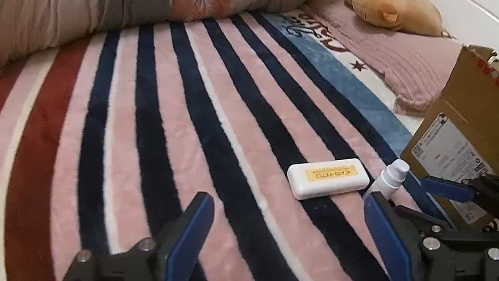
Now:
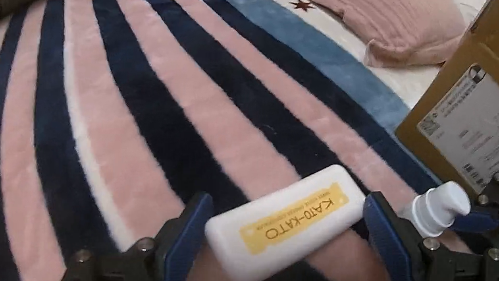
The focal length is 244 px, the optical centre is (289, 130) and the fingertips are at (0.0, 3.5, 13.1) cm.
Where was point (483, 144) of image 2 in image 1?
[449, 163]
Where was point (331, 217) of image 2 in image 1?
[348, 178]
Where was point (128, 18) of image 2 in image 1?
[242, 60]
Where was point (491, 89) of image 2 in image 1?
[451, 128]
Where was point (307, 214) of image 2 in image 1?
[336, 173]
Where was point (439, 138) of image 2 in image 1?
[423, 159]
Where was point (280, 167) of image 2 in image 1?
[327, 155]
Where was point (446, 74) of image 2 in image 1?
[426, 119]
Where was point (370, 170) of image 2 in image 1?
[377, 170]
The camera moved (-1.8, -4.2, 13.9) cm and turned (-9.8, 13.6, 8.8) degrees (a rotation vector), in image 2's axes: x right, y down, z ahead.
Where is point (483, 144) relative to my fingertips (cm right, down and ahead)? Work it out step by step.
Match in image 1: (449, 163)
Lens distortion: too large to triangulate
Estimated depth: about 13.9 cm
Right of the camera: about 14.4 cm
Down from the camera: about 1.0 cm
From the fingertips = (right, down, depth) - fingertips = (14.4, 1.0, 13.9) - (0.0, 3.5, 13.1) = (14.4, -2.5, 0.8) cm
Is that point where the fingertips would close? no
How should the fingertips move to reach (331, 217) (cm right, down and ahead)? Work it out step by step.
Match in image 1: (348, 178)
Lens distortion: small
Without the rotation = (348, 178) rotated by (9.8, -13.6, -8.8) degrees = (292, 130)
Disparity in y = 130 - 217 = -87 px
Pixels from centre = 130 - 130 = 0 px
Depth = (focal length * move down - pixels from centre * move ahead) / disparity = (244 * (-4.2) - 0 * 13.9) / (-87) = (-1024.8 - 0) / (-87) = -1024.8 / (-87) = 11.8 cm
Right of the camera: about 2.1 cm
Down from the camera: about 4.4 cm
From the fingertips = (right, down, depth) - fingertips = (2.1, 4.4, 11.8) - (0.0, 3.5, 13.1) = (2.1, 0.9, -1.3) cm
Is that point where the fingertips would close? maybe
